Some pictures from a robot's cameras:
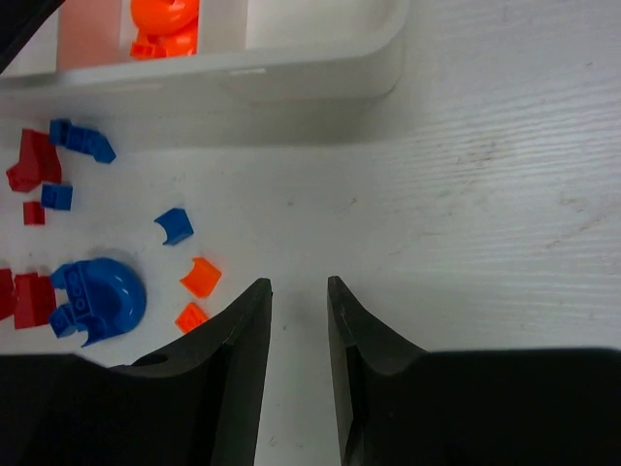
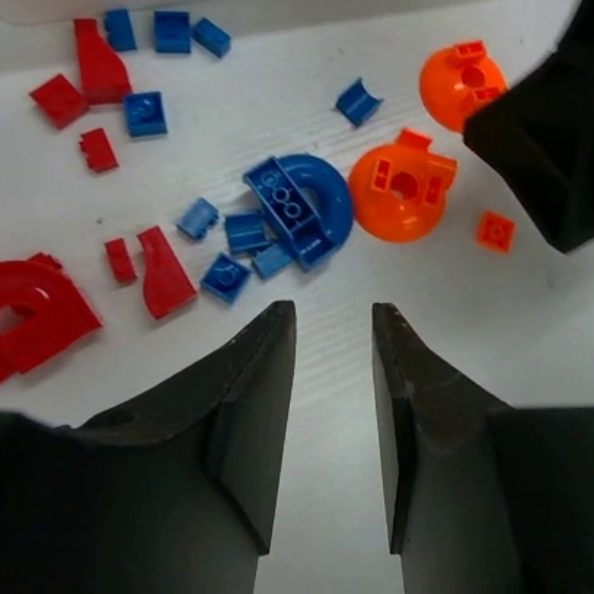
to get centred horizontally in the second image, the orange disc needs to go left.
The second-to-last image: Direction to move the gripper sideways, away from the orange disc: right.
